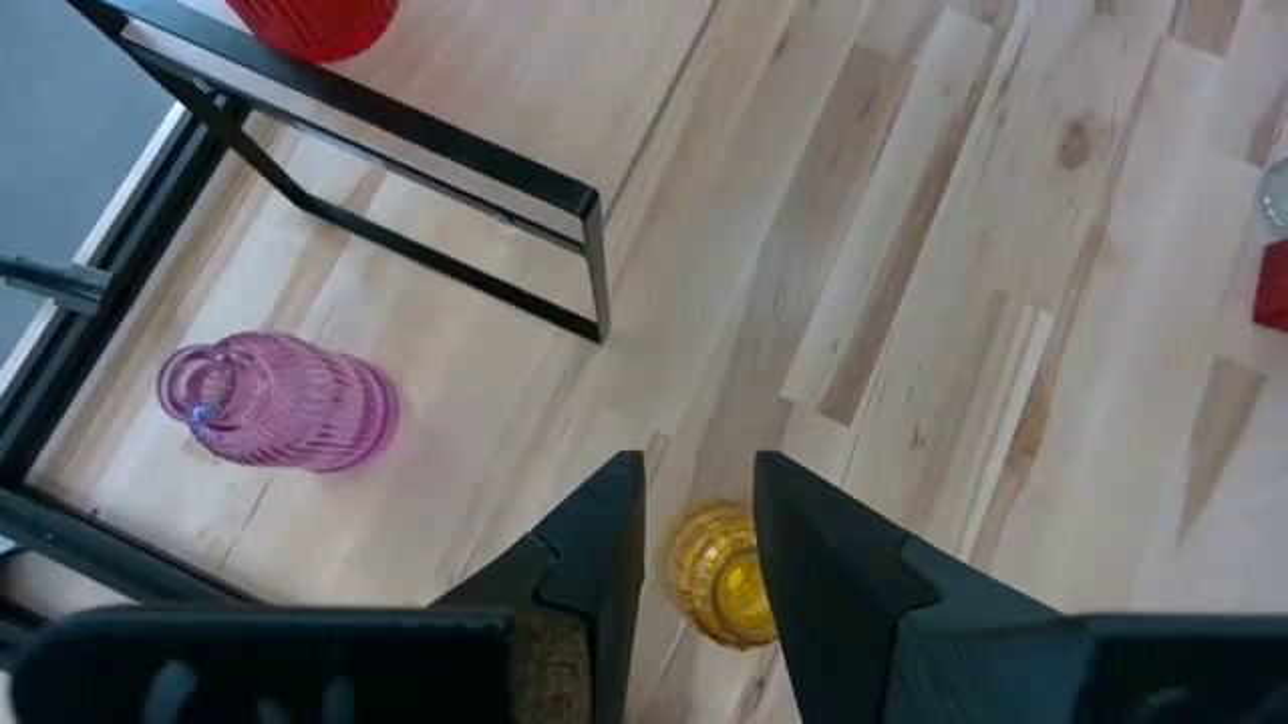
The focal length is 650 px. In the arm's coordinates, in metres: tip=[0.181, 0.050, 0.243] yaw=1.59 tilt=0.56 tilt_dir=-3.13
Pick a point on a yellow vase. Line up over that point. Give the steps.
Yellow vase: at (713, 560)
Where the gripper would land: (667, 501)
Error right in the image ≈ 0.016 m
Error up in the image ≈ -0.025 m
Image right, in the arm's axes = (cos(yaw), sin(yaw)) = (cos(1.59), sin(1.59)) = (-0.019, 1.000)
Image up, in the arm's axes = (-sin(yaw), cos(yaw)) = (-1.000, -0.019)
Move = error right × image right + error up × image up = 0.016 × (-0.019, 1.000) + (-0.025) × (-1.000, -0.019) = (0.025, 0.016) m
New position = tip + move = (0.181, 0.050) + (0.025, 0.016) = (0.206, 0.066) m
Length of the move = √(0.025² + 0.016²) = 0.030 m
Lined up before moving (within 0.02 m)? 0.030 ≥ 0.02, so no
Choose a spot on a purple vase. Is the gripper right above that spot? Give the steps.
Purple vase: at (288, 405)
Where the gripper would land: (667, 501)
Error right in the image ≈ -0.165 m
Error up in the image ≈ 0.039 m
Image right, in the arm's axes = (cos(yaw), sin(yaw)) = (cos(1.59), sin(1.59)) = (-0.019, 1.000)
Image up, in the arm's axes = (-sin(yaw), cos(yaw)) = (-1.000, -0.019)
Move = error right × image right + error up × image up = -0.165 × (-0.019, 1.000) + 0.039 × (-1.000, -0.019) = (-0.036, -0.166) m
New position = tip + move = (0.181, 0.050) + (-0.036, -0.166) = (0.145, -0.116) m
Length of the move = √((-0.036)² + (-0.166)²) = 0.170 m
Lined up (within 0.02 m)? 0.170 ≥ 0.02, so no
